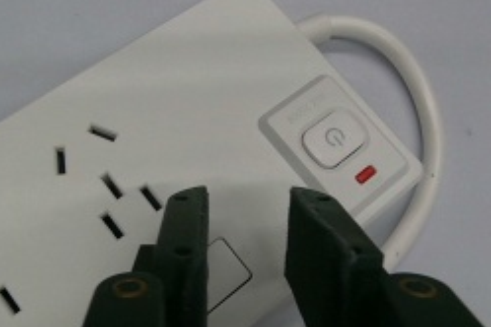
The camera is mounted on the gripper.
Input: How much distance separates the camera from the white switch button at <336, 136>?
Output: 0.120 metres.
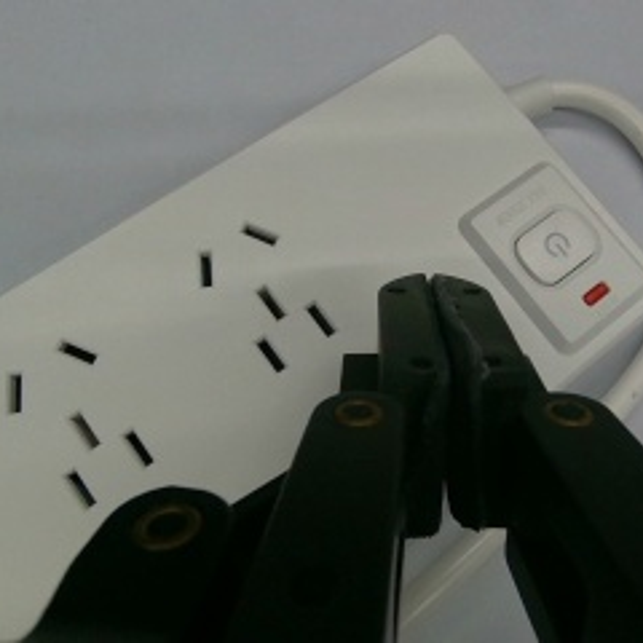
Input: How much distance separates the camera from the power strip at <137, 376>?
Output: 0.116 metres.
